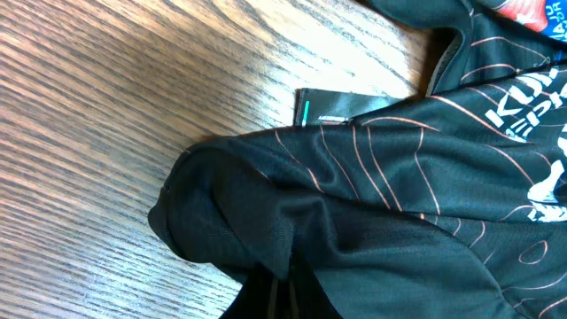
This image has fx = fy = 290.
### For this image, determine the depth of the cloth at (399, 195). No need to be exact.
5 inches

### How far from the camera would you say the spot at pixel (183, 107) is? No need to be exact.
4 inches

### I want to know how far the spot at pixel (388, 280) is from the camera. No need to be exact.
5 inches

### Range to the spot at pixel (34, 109)? No need to be exact.
4 inches

### Compute the norm of the vector from the spot at pixel (375, 233) to the spot at pixel (34, 109). No need to be exact.
5 inches

### What's the distance to the spot at pixel (375, 233) from the camera position? No need to be exact.
4 inches

### the depth at the spot at pixel (552, 27)? No need to be exact.
4 inches

